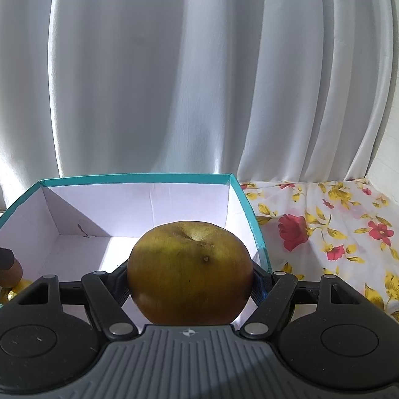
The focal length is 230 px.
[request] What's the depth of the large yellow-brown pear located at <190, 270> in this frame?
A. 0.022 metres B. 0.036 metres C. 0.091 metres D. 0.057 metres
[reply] C. 0.091 metres
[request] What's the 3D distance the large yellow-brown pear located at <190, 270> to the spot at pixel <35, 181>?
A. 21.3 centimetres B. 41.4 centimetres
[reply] B. 41.4 centimetres
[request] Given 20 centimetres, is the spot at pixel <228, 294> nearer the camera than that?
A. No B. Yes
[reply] B. Yes
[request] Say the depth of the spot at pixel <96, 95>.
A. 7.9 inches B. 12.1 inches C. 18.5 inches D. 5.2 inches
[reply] B. 12.1 inches
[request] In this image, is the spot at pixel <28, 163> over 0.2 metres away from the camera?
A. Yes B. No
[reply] A. Yes
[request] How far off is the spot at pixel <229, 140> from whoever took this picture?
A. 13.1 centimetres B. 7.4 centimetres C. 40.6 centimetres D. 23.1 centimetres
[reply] C. 40.6 centimetres
